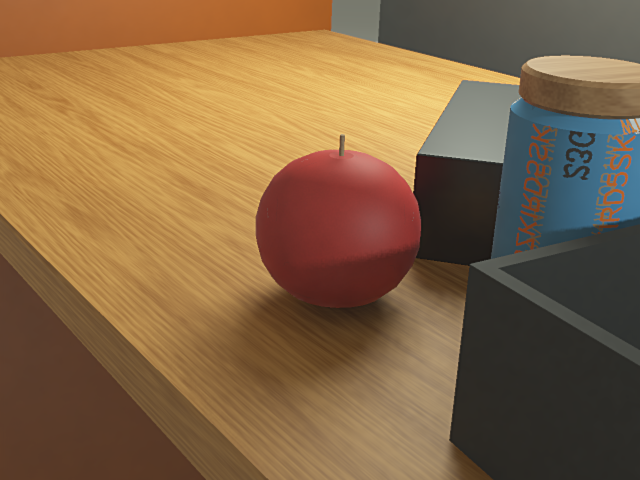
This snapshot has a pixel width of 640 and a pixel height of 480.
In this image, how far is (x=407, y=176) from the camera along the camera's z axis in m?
0.606

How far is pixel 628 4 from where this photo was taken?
3.103 ft

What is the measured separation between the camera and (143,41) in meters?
1.046

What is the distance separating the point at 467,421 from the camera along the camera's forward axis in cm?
30.5

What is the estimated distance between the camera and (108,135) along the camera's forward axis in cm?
67.6

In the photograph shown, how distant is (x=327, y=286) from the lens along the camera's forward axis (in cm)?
38.1

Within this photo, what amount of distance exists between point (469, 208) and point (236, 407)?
187 millimetres

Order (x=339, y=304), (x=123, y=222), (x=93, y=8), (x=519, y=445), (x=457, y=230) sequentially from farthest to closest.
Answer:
(x=93, y=8), (x=123, y=222), (x=457, y=230), (x=339, y=304), (x=519, y=445)

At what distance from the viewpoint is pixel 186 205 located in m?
0.537

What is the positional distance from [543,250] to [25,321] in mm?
913

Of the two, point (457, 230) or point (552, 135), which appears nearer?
point (552, 135)

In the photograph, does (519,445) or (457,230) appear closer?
(519,445)

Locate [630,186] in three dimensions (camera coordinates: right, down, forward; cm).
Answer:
(13.1, -2.3, 34.6)

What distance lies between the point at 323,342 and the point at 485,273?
0.120m

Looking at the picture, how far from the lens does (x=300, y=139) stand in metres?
0.684

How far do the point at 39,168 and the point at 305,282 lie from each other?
0.975ft

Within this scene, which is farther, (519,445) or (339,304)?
(339,304)

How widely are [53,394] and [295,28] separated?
617 mm

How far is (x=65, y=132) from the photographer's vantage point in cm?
68.0

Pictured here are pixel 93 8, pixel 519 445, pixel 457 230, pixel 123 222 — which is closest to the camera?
pixel 519 445

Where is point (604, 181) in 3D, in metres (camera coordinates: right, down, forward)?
(0.118, -0.024, 0.343)

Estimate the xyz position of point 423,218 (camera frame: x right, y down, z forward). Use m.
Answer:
(0.058, -0.012, 0.461)

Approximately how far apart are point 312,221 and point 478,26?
2.762ft
